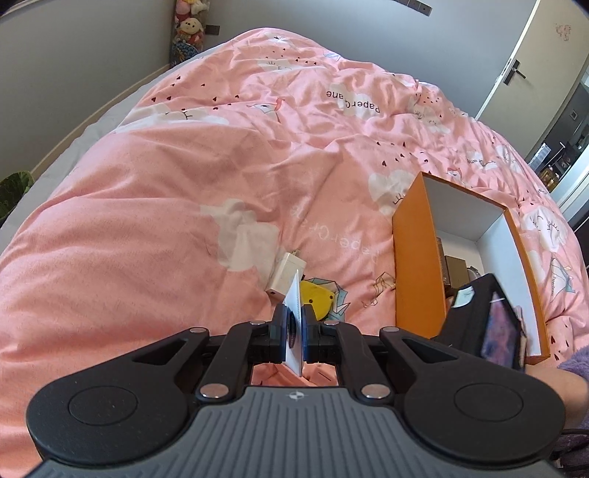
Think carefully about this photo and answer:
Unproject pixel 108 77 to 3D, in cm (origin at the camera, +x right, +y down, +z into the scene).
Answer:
(-117.1, -105.9, 117.5)

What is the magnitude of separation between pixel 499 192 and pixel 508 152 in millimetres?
636

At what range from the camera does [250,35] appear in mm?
915

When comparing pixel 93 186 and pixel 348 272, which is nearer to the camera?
pixel 93 186

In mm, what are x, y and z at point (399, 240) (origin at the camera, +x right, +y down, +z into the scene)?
(173, -10, 439)

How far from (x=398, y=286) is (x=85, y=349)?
398mm

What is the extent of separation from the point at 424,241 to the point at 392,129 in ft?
1.550

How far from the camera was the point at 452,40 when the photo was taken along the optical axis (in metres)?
1.393

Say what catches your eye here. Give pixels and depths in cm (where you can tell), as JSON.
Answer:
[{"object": "purple fuzzy sleeve", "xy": [574, 364]}, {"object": "open orange box", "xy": [416, 257], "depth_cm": 36.1}, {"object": "white tube", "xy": [295, 291]}, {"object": "rumpled pink duvet", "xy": [184, 184], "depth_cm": 31.1}]

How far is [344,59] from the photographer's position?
3.211 feet

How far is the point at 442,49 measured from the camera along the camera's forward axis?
4.860 ft

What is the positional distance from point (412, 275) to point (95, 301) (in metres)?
0.370

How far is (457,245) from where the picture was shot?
0.487m

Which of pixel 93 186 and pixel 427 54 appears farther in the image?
pixel 427 54

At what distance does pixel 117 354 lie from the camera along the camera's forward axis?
157 millimetres

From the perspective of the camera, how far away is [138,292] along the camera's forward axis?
0.624 ft

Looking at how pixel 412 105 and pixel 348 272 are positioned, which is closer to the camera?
pixel 348 272

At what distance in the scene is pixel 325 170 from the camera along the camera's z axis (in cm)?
44.5
